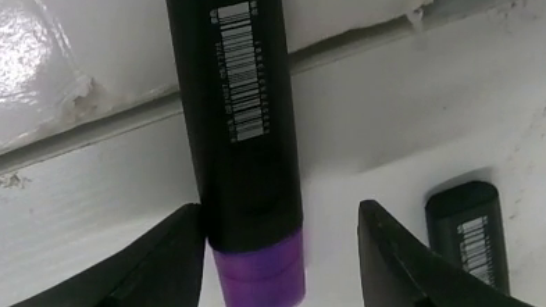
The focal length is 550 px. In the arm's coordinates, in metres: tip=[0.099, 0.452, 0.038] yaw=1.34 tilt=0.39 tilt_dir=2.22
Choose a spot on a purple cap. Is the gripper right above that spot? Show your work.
Purple cap: pixel (261, 282)
Spot straight below the gripper: (280, 215)
Offset right in the picture ≈ -0.009 m
Offset up in the picture ≈ -0.009 m
Picture right, in the arm's axes = (cos(yaw), sin(yaw)) = (cos(1.34), sin(1.34)) = (0.229, 0.973)
Picture up, in the arm's axes = (-sin(yaw), cos(yaw)) = (-0.973, 0.229)
Move = offset right * picture right + offset up * picture up = -0.009 * (0.229, 0.973) + (-0.009) * (-0.973, 0.229) = (0.007, -0.011) m
New position = tip + move = (0.099, 0.452) + (0.007, -0.011) = (0.106, 0.441) m
Length of the move = sqrt(0.007^2 + (-0.011)^2) = 0.013 m
Lined up (within 0.02 m)? 0.013 < 0.02, so yes
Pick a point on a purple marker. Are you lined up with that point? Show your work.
Purple marker: pixel (224, 2)
Spot straight below the gripper: (280, 215)
Offset right in the picture ≈ -0.010 m
Offset up in the picture ≈ 0.061 m
Picture right, in the arm's axes = (cos(yaw), sin(yaw)) = (cos(1.34), sin(1.34)) = (0.229, 0.973)
Picture up, in the arm's axes = (-sin(yaw), cos(yaw)) = (-0.973, 0.229)
Move = offset right * picture right + offset up * picture up = -0.010 * (0.229, 0.973) + 0.061 * (-0.973, 0.229) = (-0.062, 0.004) m
New position = tip + move = (0.099, 0.452) + (-0.062, 0.004) = (0.037, 0.456) m
Length of the move = sqrt((-0.062)^2 + 0.004^2) = 0.062 m
Lined up (within 0.02 m)? 0.062 >= 0.02, so no
